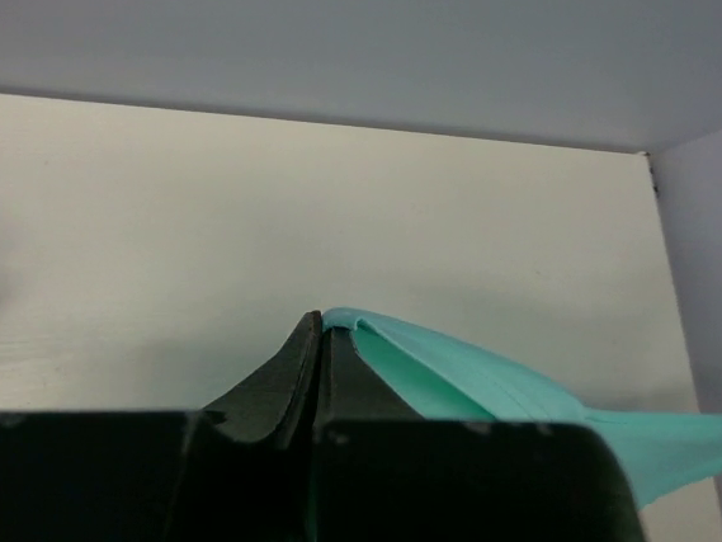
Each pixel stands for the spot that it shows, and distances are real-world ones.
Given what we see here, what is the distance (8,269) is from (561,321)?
57.5 centimetres

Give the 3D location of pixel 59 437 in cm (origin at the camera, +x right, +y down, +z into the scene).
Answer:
(-2.0, 1.1, 3.2)

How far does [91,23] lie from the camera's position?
311 millimetres

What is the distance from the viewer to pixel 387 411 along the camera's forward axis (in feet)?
0.256

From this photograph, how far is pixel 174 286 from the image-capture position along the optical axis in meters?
0.412

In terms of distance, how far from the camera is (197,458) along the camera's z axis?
34 mm

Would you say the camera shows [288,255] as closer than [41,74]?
No

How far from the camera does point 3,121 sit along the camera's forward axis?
0.369 m

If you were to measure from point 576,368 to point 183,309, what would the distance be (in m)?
0.469

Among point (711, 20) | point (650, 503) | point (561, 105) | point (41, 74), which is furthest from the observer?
point (650, 503)

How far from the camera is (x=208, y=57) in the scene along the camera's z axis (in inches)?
14.59

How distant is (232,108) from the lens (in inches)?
18.03

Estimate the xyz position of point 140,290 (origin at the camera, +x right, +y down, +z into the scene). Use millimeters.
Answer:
(-179, 15, 399)

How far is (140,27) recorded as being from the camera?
1.056 feet

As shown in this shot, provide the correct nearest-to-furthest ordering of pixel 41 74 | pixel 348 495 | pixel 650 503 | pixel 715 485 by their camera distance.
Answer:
pixel 348 495
pixel 41 74
pixel 650 503
pixel 715 485

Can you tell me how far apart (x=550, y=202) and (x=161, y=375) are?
506 mm

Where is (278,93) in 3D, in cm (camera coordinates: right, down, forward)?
(-7.3, -15.8, 43.9)

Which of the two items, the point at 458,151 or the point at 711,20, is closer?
the point at 711,20

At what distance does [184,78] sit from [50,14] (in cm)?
10.9

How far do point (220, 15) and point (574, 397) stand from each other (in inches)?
20.90

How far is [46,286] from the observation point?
366 millimetres

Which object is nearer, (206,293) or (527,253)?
(206,293)

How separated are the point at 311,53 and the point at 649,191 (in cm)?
60.4
